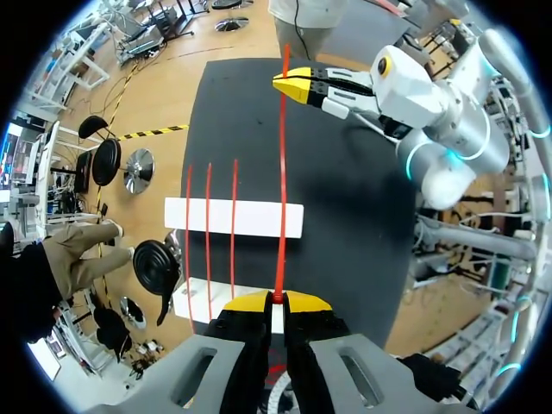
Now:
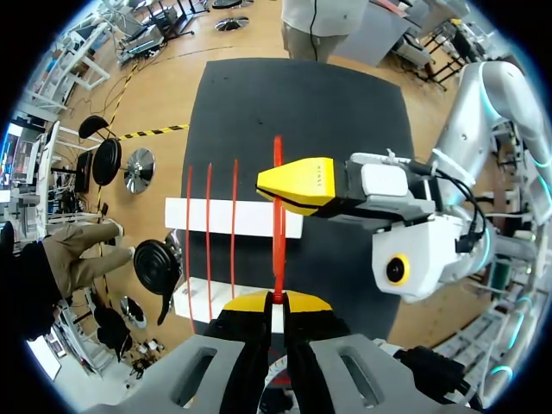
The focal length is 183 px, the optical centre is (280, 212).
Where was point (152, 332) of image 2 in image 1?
[151, 333]
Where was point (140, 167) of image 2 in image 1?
[139, 168]
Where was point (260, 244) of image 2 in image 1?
[260, 244]
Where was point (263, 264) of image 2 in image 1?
[262, 264]
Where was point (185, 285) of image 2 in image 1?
[184, 286]
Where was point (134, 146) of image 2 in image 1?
[133, 146]
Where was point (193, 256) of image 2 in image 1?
[193, 256]
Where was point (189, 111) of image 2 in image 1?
[188, 111]
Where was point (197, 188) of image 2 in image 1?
[197, 188]
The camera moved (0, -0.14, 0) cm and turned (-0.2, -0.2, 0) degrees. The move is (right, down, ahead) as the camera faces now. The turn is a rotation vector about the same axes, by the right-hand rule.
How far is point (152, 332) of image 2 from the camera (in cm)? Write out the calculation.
In image 1: (151, 333)
Lens distortion: too large to triangulate
Depth ≈ 120.9 cm
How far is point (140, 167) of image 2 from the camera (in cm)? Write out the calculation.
In image 1: (139, 168)
Lens distortion: too large to triangulate
Depth ≈ 112.4 cm
